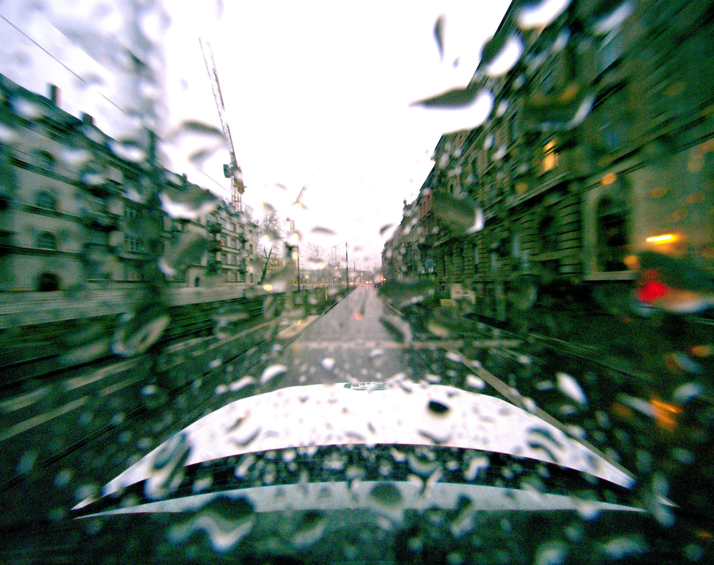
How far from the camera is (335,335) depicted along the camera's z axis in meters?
7.92

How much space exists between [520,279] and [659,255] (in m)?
8.58

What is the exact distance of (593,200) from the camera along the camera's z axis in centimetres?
1222

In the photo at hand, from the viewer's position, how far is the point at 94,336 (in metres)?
9.10

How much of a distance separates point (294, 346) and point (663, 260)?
1264cm

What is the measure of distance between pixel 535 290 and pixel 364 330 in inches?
519

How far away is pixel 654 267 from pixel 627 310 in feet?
6.56

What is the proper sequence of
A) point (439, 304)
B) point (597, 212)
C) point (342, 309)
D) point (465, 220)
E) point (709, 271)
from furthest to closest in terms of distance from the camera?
point (342, 309) → point (465, 220) → point (439, 304) → point (597, 212) → point (709, 271)

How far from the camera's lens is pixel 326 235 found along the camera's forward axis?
2007 centimetres

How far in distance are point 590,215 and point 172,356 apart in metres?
16.3

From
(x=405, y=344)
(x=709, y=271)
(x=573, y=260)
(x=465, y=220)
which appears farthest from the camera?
(x=465, y=220)

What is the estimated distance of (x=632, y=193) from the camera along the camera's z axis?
10.4 m

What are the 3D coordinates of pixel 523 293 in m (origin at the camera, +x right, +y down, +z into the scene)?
(10.46, 0.80, 17.33)

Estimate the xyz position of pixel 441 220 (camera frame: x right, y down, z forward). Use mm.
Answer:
(5750, -4324, 19228)

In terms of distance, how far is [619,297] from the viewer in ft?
36.3

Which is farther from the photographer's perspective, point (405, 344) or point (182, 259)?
point (182, 259)

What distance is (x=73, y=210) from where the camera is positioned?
76.1 feet

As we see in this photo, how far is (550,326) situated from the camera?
8.55 meters

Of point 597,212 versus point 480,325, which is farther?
point 597,212

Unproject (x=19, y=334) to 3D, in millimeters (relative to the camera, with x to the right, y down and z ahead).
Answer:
(-12803, 1975, 9989)

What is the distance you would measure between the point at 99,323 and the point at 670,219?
23.3 m

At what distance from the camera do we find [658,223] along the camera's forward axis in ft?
30.8

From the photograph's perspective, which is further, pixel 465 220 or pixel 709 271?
pixel 465 220
